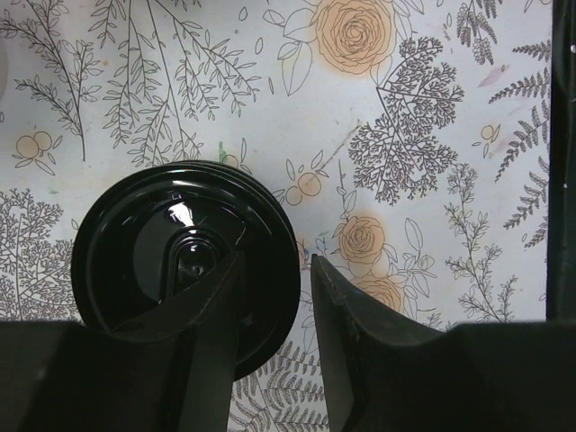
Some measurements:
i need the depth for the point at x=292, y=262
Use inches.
5.5 in
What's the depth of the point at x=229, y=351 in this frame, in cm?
11.4 cm
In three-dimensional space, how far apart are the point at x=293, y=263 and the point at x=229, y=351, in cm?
4.2 cm
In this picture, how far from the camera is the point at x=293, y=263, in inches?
5.5 in
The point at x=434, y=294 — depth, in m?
0.206 m
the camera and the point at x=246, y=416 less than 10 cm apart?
No
